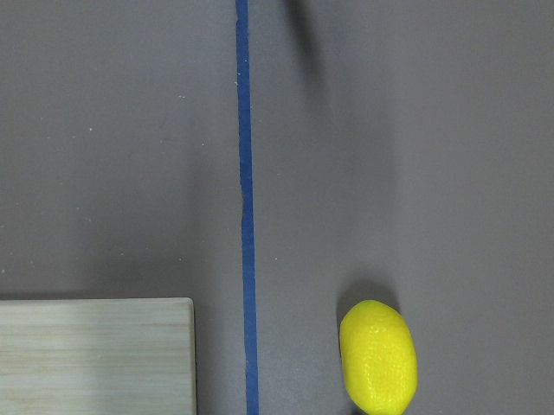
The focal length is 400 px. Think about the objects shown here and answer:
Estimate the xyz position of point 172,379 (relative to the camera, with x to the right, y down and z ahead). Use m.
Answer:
(-0.082, 0.136, 0.313)

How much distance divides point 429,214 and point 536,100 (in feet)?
0.425

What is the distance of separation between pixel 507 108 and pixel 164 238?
0.302m

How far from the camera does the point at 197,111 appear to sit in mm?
327

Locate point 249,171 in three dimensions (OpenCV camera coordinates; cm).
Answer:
(-2.3, -2.8, 32.7)

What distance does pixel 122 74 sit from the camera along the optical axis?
0.326 metres

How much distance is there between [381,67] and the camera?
32.8 cm

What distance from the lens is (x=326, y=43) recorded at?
32.7 cm

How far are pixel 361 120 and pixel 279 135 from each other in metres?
0.068

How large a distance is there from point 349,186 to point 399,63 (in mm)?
109

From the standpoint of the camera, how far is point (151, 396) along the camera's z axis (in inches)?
12.28

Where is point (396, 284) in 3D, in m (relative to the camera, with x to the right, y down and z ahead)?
(0.097, 0.064, 0.328)

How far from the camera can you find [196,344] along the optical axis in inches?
12.83

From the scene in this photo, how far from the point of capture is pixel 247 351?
0.326m

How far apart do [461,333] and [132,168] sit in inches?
11.88

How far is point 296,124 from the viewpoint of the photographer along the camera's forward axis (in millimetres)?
327

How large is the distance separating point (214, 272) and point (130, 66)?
0.182 metres

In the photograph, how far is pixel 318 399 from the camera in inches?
12.85
